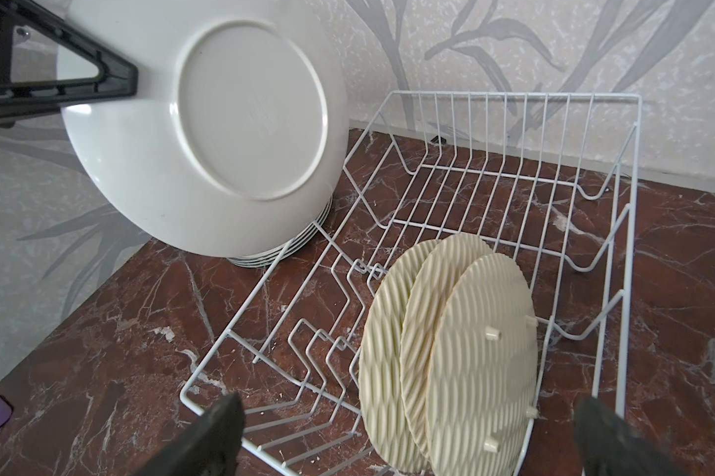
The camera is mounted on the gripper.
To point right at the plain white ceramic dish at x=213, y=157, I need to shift 122 millimetres left and 27 millimetres up.
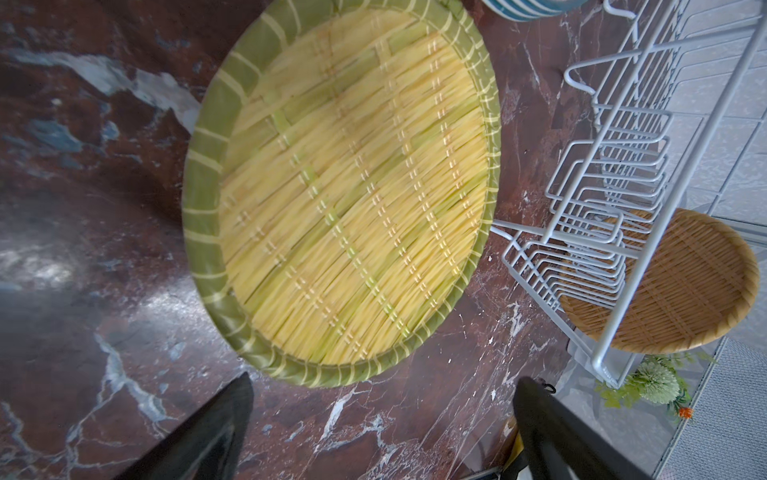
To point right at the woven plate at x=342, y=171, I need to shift 19 millimetres left and 58 millimetres up.
